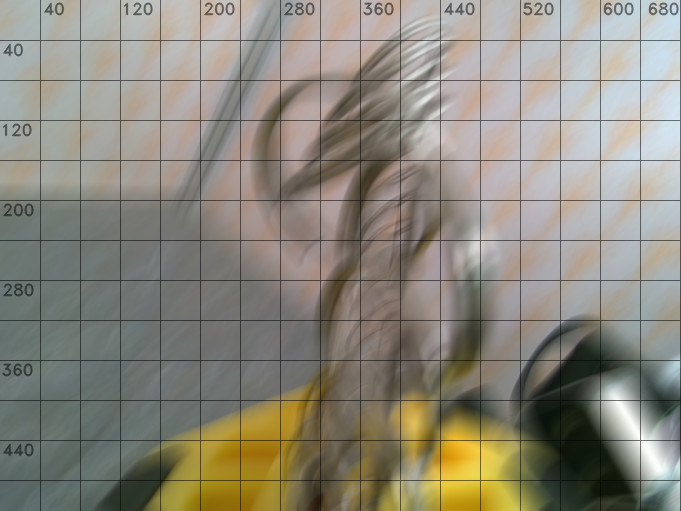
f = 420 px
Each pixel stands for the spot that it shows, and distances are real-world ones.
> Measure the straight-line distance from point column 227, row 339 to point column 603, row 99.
Around 65.2 cm.
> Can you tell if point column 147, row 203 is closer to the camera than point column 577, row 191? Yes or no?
No.
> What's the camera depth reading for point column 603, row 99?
Around 61.9 cm.
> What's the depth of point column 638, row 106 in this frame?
Around 60.3 cm.
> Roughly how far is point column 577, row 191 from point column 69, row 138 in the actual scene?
Around 78.5 cm.
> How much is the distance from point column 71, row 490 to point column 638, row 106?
Around 80.9 cm.
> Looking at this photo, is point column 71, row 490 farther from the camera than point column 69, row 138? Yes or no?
No.
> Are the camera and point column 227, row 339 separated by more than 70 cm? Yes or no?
No.
